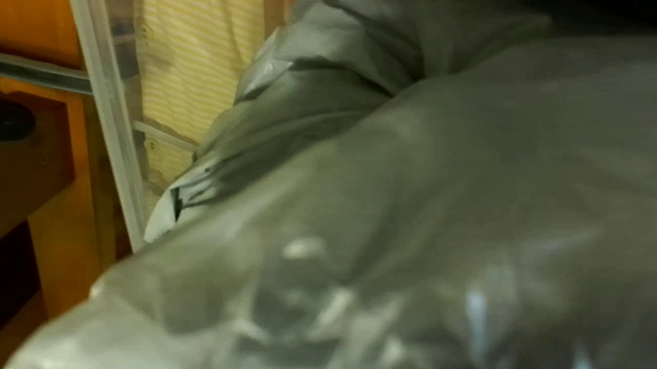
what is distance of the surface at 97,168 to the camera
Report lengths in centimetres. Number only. 34.7
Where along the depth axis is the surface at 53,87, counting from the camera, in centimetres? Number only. 26.7
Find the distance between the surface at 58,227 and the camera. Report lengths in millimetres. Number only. 383
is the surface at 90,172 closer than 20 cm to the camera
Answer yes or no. No
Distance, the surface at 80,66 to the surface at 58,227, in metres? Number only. 0.194
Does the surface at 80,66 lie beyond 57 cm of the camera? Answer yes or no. No
